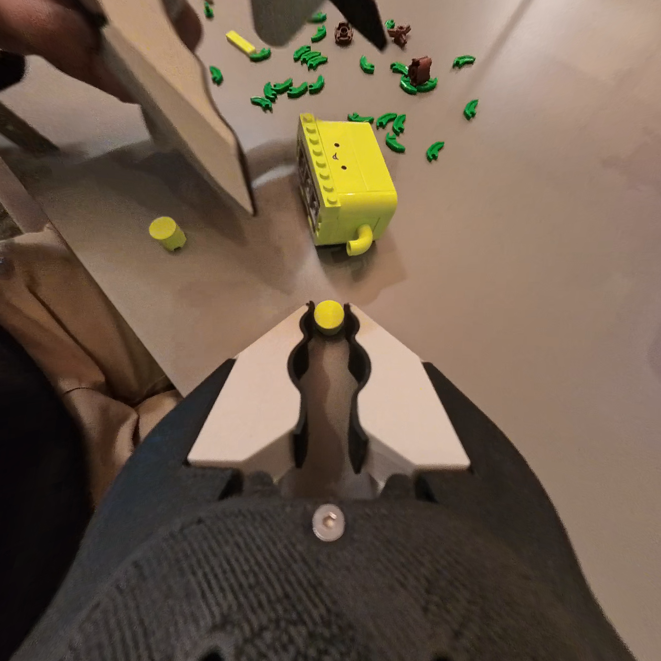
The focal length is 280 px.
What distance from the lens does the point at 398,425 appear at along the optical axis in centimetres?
7.2

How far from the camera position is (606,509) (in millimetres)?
129

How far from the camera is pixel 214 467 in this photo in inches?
2.48

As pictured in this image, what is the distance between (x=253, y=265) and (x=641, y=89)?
12.63 inches

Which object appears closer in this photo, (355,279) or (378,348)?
(378,348)

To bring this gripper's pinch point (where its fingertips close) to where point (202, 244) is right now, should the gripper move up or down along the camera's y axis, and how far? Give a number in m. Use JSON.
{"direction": "up", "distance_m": 0.041}

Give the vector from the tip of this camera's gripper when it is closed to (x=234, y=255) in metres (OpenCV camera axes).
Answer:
(-0.060, -0.032, 0.022)

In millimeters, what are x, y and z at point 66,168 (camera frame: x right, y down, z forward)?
(-187, -115, 197)

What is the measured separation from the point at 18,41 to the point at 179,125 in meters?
0.09

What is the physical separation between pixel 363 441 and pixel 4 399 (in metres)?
0.20

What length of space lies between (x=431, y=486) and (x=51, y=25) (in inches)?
7.77

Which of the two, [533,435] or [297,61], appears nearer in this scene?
[533,435]

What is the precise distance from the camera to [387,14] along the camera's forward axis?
0.798 ft

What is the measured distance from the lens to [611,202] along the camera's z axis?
0.595ft

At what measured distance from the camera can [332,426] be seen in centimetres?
14.3

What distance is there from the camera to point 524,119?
0.20m

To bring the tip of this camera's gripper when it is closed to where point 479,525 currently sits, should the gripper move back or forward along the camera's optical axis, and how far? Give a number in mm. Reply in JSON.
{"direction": "back", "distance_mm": 103}

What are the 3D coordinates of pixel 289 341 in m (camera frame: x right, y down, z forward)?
(-0.015, 0.004, 0.102)

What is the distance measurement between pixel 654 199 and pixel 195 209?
302mm

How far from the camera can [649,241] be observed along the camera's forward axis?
6.77 inches

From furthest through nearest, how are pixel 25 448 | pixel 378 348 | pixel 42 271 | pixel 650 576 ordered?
pixel 42 271 → pixel 25 448 → pixel 650 576 → pixel 378 348

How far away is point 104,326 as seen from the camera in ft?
0.82

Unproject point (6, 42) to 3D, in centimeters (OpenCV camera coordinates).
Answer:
(-14.4, -12.8, 12.3)

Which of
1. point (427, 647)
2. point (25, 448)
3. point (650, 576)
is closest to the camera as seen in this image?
point (427, 647)

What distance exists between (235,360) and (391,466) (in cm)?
5.8

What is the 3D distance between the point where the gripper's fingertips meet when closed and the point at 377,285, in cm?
3.4

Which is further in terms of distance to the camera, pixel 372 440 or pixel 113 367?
pixel 113 367
